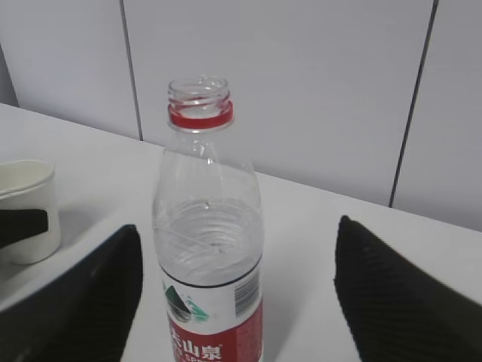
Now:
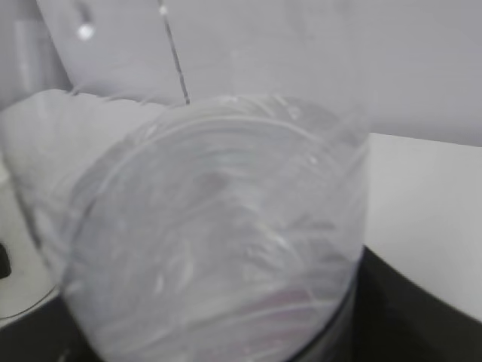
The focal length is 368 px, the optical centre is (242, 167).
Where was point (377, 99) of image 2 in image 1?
[281, 158]
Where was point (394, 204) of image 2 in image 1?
[283, 227]
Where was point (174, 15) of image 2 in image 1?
[142, 74]
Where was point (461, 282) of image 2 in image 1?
[311, 271]
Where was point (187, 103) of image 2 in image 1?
[141, 138]
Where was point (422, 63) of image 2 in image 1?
[308, 141]
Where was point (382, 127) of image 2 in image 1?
[283, 175]
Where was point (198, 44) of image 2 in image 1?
[158, 98]
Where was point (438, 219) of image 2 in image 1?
[306, 237]
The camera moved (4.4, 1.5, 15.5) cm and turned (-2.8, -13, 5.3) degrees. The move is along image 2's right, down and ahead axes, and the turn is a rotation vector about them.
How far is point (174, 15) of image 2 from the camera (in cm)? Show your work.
In image 1: (142, 74)
Lens distortion: small
Corrected for the turn = (142, 74) rotated by (2.8, 13, -5.3) degrees = (218, 64)
Disparity in y = 64 - 15 = 49 px
Pixels from centre = 64 - 167 = -103 px
Depth = (focal length * move down - pixels from centre * move ahead) / disparity = (368 * 1.5 - (-103) * 15.5) / 49 = (552 - (-1596.5)) / 49 = 2148.5 / 49 = 43.8 cm
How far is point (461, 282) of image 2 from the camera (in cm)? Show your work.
In image 1: (311, 271)
Lens distortion: small
Corrected for the turn = (311, 271) rotated by (2.8, 13, -5.3) degrees = (411, 248)
Disparity in x = 411 - 461 = -50 px
Pixels from centre = 411 - 242 = 169 px
Depth = (focal length * move right - pixels from centre * move ahead) / disparity = (368 * 4.4 - 169 * 15.5) / (-50) = (1619.2 - 2619.5) / (-50) = -1000.3 / (-50) = 20.0 cm
